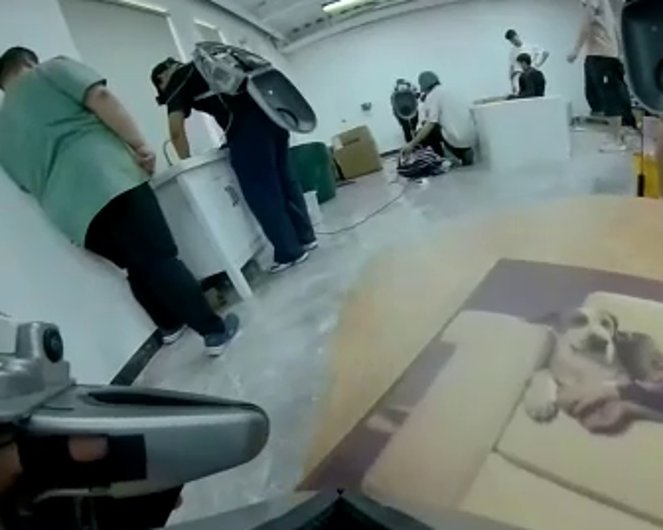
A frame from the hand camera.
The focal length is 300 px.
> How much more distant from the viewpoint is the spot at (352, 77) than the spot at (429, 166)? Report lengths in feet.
6.9 ft
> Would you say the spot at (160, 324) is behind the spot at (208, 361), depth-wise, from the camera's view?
Yes
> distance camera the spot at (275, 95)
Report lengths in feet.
5.2 ft
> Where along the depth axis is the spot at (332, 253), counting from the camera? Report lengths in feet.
5.9 ft
